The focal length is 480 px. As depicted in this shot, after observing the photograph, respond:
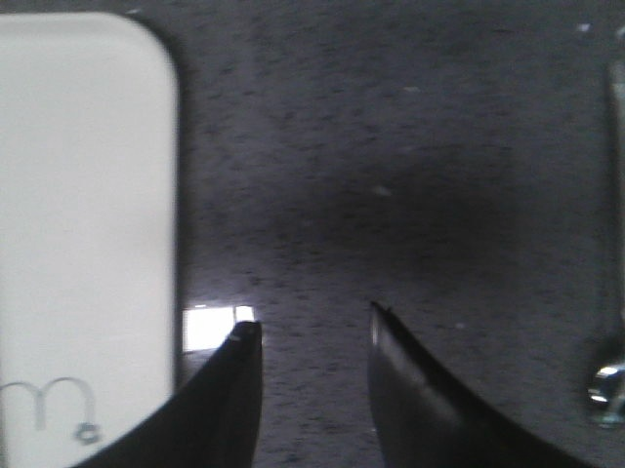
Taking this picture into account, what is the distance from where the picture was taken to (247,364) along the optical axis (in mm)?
92

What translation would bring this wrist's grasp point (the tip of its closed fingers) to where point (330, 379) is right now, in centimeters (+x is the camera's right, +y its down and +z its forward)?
(0.7, 4.3, 11.5)

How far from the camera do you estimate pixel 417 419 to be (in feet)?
0.246

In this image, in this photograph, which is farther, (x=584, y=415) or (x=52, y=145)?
(x=584, y=415)

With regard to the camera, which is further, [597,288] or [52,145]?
[597,288]

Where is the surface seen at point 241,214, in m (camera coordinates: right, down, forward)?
(-0.032, -0.004, 0.225)

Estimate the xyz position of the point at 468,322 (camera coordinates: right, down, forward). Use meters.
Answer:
(0.077, 0.048, 0.235)

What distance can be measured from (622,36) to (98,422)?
12.13 inches

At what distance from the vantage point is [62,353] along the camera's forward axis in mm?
221

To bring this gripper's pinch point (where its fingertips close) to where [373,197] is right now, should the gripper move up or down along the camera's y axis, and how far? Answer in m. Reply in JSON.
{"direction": "up", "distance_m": 0.044}

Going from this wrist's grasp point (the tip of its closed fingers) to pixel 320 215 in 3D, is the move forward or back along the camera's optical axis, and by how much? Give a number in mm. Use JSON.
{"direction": "forward", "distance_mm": 111}

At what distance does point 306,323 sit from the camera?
22.9cm

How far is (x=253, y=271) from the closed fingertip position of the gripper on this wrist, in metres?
0.114

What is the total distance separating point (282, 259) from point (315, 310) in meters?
0.029

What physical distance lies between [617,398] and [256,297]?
7.25 inches

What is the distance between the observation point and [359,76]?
0.226m

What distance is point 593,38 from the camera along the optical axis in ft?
0.763

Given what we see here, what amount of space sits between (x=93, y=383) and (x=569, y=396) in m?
0.229

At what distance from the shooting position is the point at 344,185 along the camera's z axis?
228 mm

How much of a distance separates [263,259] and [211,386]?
144 millimetres

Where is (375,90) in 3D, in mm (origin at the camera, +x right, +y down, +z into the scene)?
(31, -62, 227)

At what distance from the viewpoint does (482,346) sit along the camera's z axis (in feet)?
0.773

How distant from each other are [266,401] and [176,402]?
6.31 inches

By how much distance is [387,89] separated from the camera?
0.745 feet

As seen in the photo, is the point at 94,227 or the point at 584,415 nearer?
the point at 94,227
